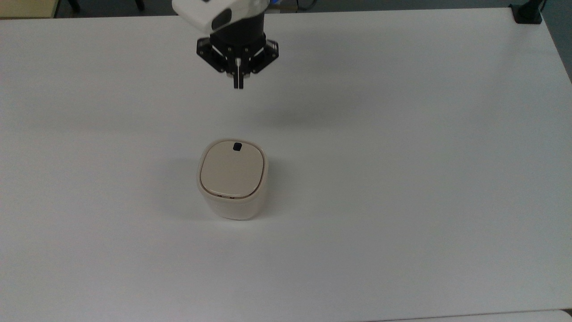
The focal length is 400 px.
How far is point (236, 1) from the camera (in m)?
0.487
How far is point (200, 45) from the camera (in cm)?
60.8
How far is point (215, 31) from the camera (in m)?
0.565
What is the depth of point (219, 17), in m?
0.489
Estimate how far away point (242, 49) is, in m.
0.599
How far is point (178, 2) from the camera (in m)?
0.486
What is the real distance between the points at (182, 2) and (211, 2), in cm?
3.7
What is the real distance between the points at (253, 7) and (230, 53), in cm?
10.7
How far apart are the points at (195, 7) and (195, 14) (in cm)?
0.9
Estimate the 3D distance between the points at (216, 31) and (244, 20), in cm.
5.5
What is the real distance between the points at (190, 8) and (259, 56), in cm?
17.7
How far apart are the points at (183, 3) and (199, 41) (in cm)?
13.0
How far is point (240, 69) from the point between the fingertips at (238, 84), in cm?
5.1
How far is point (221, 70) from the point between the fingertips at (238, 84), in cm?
5.6
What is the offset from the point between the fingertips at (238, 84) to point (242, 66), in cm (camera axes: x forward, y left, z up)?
-5.5, -1.3, 1.8
